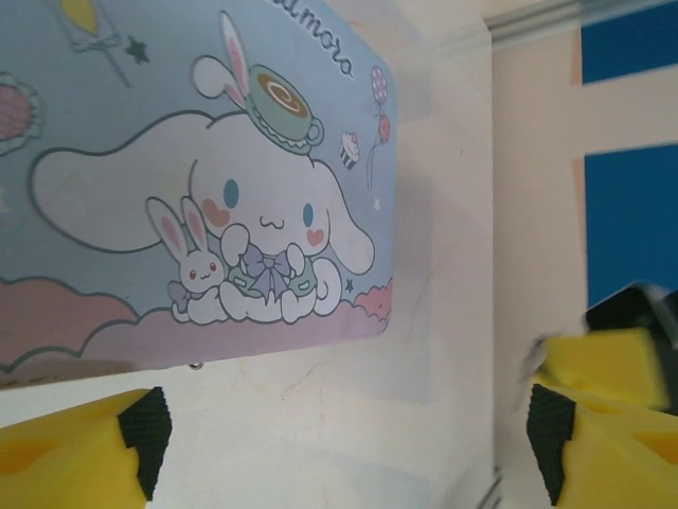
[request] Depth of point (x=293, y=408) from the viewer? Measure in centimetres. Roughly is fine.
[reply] That's 25 cm.
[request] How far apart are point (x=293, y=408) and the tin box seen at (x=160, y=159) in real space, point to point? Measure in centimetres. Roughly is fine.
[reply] Roughly 19 cm.
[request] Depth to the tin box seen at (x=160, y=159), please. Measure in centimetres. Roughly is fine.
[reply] I'd say 10 cm.
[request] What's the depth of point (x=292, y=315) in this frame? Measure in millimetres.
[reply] 138 mm or so.
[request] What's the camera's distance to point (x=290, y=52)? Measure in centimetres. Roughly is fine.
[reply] 14 cm or so.
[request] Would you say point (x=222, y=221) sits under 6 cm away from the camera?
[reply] No
